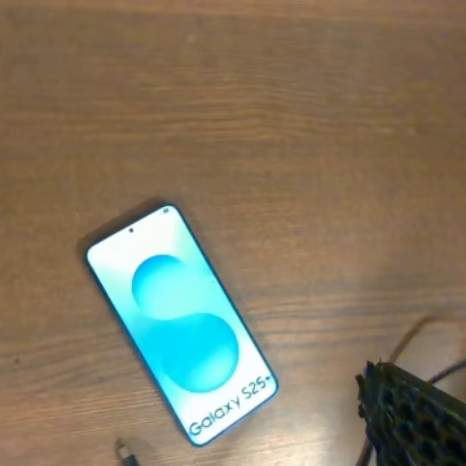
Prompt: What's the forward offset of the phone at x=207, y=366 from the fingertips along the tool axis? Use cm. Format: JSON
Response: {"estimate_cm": 15.0}

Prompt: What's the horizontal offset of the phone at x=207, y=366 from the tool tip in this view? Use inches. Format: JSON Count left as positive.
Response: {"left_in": -0.9}

